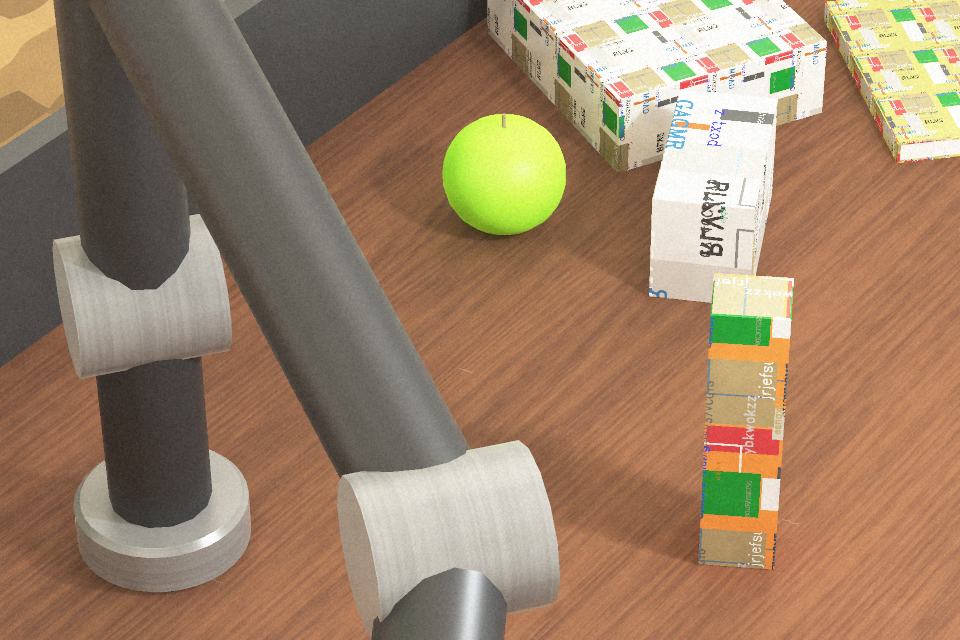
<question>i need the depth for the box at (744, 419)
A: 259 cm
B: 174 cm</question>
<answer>B: 174 cm</answer>
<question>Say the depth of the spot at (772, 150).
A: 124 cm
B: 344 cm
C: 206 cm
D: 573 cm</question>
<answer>C: 206 cm</answer>
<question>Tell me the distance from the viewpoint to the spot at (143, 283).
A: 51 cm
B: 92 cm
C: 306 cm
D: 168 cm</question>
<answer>D: 168 cm</answer>
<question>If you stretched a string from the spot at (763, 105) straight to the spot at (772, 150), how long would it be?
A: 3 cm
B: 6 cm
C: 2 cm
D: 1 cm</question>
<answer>A: 3 cm</answer>
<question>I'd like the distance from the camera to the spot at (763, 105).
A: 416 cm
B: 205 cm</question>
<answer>B: 205 cm</answer>
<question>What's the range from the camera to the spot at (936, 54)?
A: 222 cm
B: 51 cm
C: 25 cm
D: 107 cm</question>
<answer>A: 222 cm</answer>
